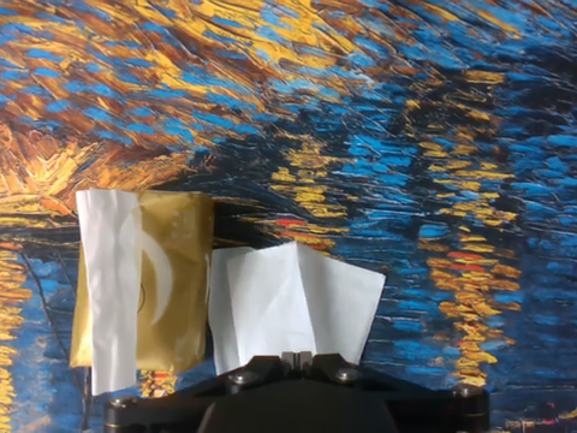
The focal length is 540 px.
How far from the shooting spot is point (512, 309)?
43.0cm

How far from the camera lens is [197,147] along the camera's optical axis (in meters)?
0.459

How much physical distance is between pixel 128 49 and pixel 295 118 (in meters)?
0.155

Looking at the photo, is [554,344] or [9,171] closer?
[554,344]

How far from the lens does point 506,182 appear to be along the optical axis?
17.32 inches

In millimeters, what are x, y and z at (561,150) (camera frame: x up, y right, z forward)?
(54, 224, 439)

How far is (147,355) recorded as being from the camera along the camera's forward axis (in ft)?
1.248

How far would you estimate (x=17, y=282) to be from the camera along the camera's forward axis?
17.99 inches

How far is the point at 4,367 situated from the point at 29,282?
7.1 cm

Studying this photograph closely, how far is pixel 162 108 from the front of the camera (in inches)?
18.24

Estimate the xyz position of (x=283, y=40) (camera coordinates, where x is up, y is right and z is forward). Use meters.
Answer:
(0.150, -0.005, 0.462)

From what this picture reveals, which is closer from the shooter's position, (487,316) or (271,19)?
(487,316)

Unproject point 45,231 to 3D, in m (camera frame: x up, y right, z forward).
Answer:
(-0.012, -0.201, 0.459)

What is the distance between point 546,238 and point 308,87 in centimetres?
23.1

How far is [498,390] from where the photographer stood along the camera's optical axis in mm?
425

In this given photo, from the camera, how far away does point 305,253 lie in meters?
0.432

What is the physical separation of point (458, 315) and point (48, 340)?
0.332 meters

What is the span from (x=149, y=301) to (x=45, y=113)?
0.201 metres

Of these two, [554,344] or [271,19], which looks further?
[271,19]

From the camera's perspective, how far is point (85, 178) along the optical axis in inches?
18.16

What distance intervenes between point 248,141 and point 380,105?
0.115 meters
